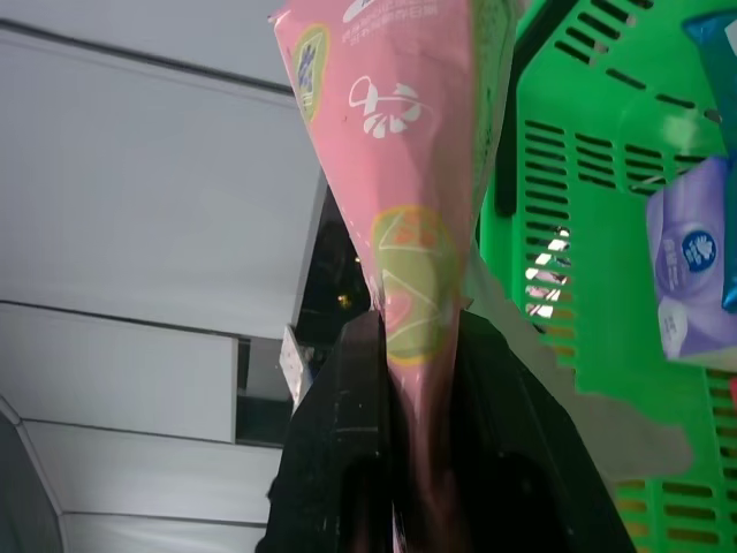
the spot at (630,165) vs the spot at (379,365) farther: the spot at (630,165)
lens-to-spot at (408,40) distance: 9 centimeters
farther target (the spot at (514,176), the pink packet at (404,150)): the spot at (514,176)
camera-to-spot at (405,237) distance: 7 centimeters
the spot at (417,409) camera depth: 7 centimeters
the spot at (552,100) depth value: 34 centimeters
